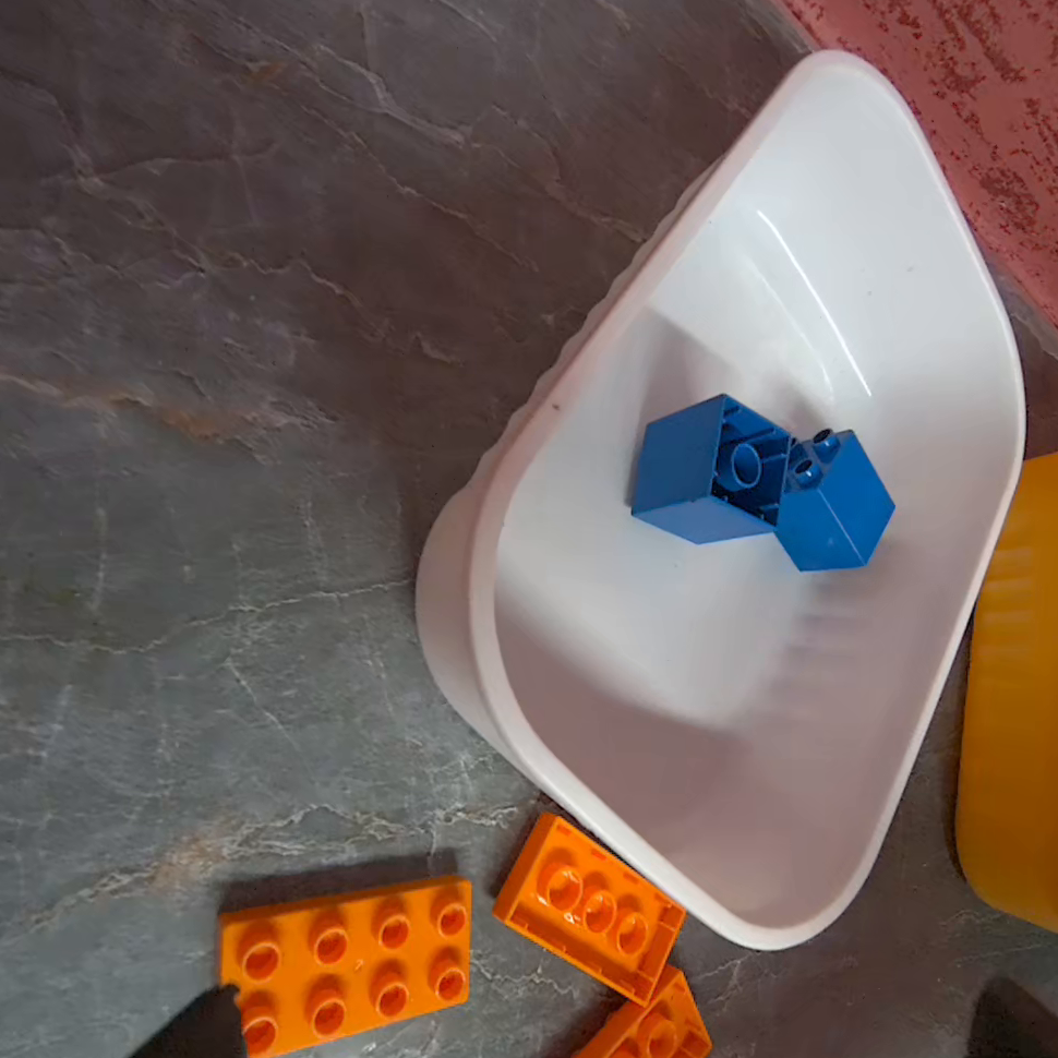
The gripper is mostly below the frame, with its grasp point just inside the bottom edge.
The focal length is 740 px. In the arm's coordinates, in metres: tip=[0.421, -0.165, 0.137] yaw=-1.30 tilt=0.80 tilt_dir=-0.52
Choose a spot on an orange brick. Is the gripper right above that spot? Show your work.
Orange brick: at (336, 966)
Where the gripper would land: (319, 838)
Offset right in the image ≈ 0.002 m
Offset up in the image ≈ -0.027 m
Image right, in the arm's axes = (cos(yaw), sin(yaw)) = (cos(-1.30), sin(-1.30)) = (0.267, -0.964)
Image up, in the arm's axes = (-sin(yaw), cos(yaw)) = (0.964, 0.267)
Move = offset right * image right + offset up * image up = 0.002 * (0.267, -0.964) + (-0.027) * (0.964, 0.267) = (-0.025, -0.009) m
New position = tip + move = (0.421, -0.165) + (-0.025, -0.009) = (0.396, -0.174) m
Distance to move = sqrt((-0.025)^2 + (-0.009)^2) = 0.027 m
Lined up (within 0.02 m)? 0.027 >= 0.02, so no
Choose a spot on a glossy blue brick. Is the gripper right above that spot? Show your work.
Glossy blue brick: at (830, 520)
Where the gripper would land: (319, 838)
Offset right in the image ≈ 0.173 m
Offset up in the image ≈ 0.091 m
Image right, in the arm's axes = (cos(yaw), sin(yaw)) = (cos(-1.30), sin(-1.30)) = (0.267, -0.964)
Image up, in the arm's axes = (-sin(yaw), cos(yaw)) = (0.964, 0.267)
Move = offset right * image right + offset up * image up = 0.173 * (0.267, -0.964) + 0.091 * (0.964, 0.267) = (0.134, -0.142) m
New position = tip + move = (0.421, -0.165) + (0.134, -0.142) = (0.555, -0.307) m
Distance to move = sqrt(0.134^2 + (-0.142)^2) = 0.195 m
Lined up (within 0.02 m)? 0.195 >= 0.02, so no
